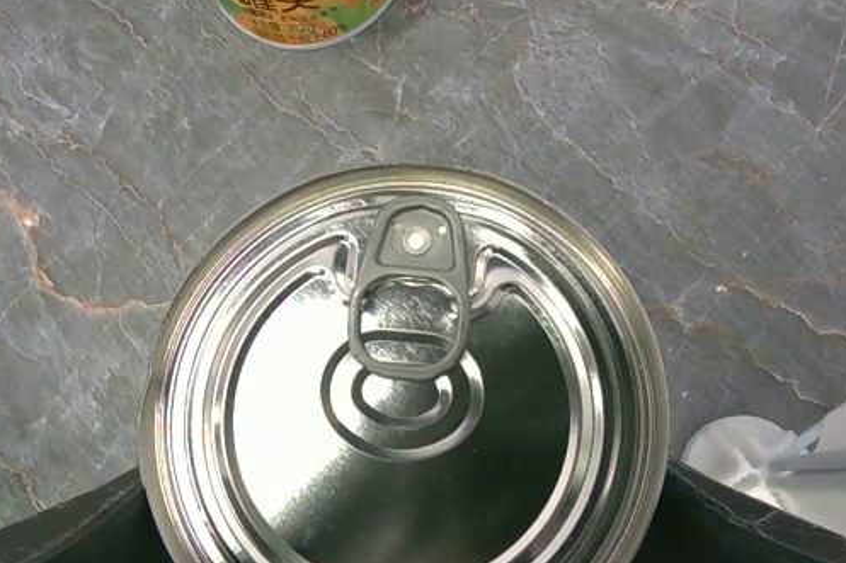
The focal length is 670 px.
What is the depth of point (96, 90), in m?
0.248
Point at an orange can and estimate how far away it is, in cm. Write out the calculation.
Position in the image: (303, 9)
Edge pixels: (223, 8), (385, 8)
Size in the image = 385 - 223 = 162 px
Real size ≈ 5.7 cm
Distance from the camera = focal length × real size / size in the image = 670 × 5.7 / 162 = 23.6 cm
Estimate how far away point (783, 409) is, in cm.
20.7
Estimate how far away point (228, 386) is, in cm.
10.7
